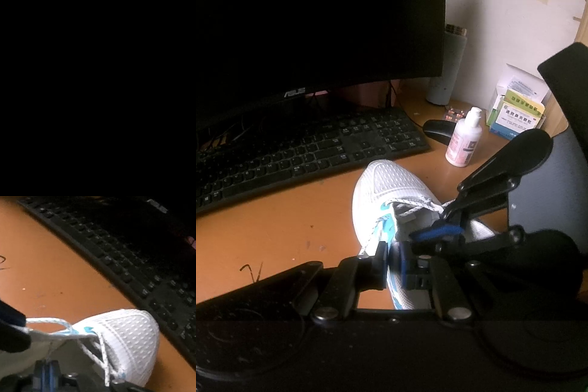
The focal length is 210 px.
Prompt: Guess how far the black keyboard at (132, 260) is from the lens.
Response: approximately 0.326m

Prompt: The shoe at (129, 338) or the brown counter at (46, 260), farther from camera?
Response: the brown counter

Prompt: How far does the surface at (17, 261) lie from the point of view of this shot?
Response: approximately 0.289m

